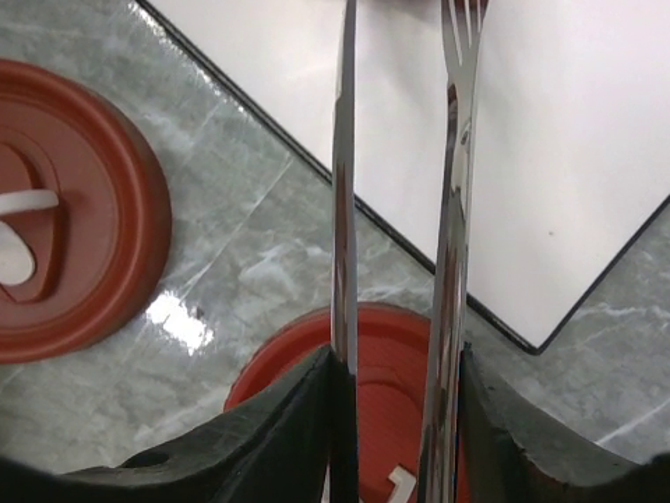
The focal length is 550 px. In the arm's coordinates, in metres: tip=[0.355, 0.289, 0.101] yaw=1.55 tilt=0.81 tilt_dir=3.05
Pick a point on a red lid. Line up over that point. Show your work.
Red lid: pixel (34, 132)
Going straight down, the gripper lands at: (390, 327)
Error right in the picture ≈ -0.134 m
Error up in the picture ≈ 0.074 m
Picture right, in the arm's axes = (cos(yaw), sin(yaw)) = (cos(1.55), sin(1.55)) = (0.021, 1.000)
Picture up, in the arm's axes = (-sin(yaw), cos(yaw)) = (-1.000, 0.021)
Move = error right * picture right + error up * picture up = -0.134 * (0.021, 1.000) + 0.074 * (-1.000, 0.021) = (-0.077, -0.132) m
New position = tip + move = (0.355, 0.289) + (-0.077, -0.132) = (0.278, 0.157) m
Distance to move = sqrt((-0.077)^2 + (-0.132)^2) = 0.153 m
Lined up before the move (within 0.02 m)? 0.153 >= 0.02, so no
